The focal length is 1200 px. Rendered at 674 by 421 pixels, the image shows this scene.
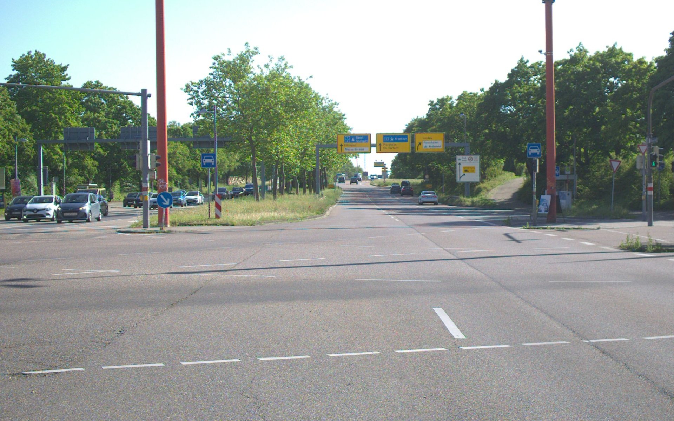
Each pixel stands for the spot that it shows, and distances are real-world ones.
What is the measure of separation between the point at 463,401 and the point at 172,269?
1439 cm

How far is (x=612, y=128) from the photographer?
7509 centimetres

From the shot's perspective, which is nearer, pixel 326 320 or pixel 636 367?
pixel 636 367

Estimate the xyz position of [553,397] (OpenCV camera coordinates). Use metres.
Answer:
(1.65, 1.44, 9.09)

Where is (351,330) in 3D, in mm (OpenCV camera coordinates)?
(185, 1365, 13297)

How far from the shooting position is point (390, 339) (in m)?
12.5

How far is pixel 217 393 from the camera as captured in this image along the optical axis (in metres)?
9.39

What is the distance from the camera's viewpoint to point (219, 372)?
33.9ft

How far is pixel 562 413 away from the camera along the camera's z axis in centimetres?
853

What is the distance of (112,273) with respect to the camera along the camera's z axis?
2183cm

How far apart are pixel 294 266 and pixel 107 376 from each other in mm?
13778

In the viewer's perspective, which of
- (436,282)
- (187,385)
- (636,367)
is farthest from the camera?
(436,282)

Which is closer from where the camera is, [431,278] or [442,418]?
[442,418]

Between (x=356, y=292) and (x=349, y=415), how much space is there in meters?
9.63

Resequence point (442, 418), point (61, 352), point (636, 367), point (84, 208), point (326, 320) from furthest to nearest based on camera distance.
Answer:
point (84, 208) → point (326, 320) → point (61, 352) → point (636, 367) → point (442, 418)

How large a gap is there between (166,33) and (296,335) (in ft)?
120

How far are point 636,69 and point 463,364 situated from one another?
2526 inches

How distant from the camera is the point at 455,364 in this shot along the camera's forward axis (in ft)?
35.4

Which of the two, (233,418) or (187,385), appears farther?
(187,385)

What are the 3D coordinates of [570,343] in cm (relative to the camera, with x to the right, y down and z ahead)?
(241, 140, 1232)

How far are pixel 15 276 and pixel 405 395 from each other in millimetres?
13141

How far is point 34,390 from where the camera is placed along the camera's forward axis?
31.3 ft

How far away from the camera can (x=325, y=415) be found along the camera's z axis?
8.44 meters
